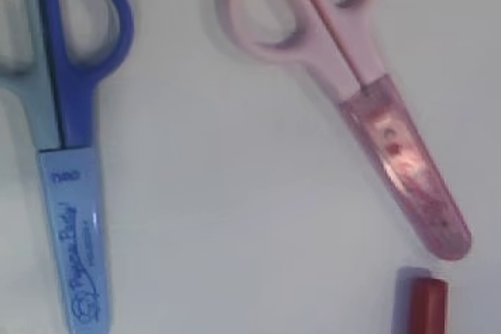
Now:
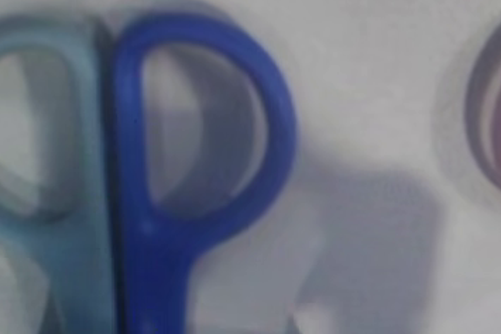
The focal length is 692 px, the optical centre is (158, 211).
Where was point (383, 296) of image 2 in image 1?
[192, 107]
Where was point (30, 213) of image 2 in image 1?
[10, 72]
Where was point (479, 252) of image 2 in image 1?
[235, 79]
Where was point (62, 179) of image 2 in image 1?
[25, 54]
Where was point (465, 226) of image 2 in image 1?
[225, 65]
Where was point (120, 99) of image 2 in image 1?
[48, 7]
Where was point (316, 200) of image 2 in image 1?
[151, 57]
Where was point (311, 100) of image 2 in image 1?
[140, 6]
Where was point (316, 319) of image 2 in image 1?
[161, 122]
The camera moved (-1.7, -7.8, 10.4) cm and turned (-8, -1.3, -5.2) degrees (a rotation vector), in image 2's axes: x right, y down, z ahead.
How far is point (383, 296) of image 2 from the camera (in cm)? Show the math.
Match in image 1: (192, 107)
Lens distortion: small
Without the rotation = (192, 107) rotated by (8, 1.3, 5.2) degrees = (223, 10)
Shift in y = 10 - 296 = -286 px
Pixels from centre = 10 - 211 = -201 px
Depth = (focal length * move down - pixels from centre * move ahead) / shift = (692 * (-7.8) - (-201) * 10.4) / (-286) = (-5397.6 - (-2090.4)) / (-286) = -3307.2 / (-286) = 11.6 cm
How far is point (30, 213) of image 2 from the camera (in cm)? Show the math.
Match in image 1: (10, 72)
Lens distortion: small
Without the rotation = (10, 72) rotated by (8, 1.3, 5.2) degrees = (39, -44)
Shift in y = -44 - 213 = -257 px
Pixels from centre = -44 - 211 = -255 px
Depth = (focal length * move down - pixels from centre * move ahead) / shift = (692 * (-7.8) - (-255) * 10.4) / (-257) = (-5397.6 - (-2652)) / (-257) = -2745.6 / (-257) = 10.7 cm
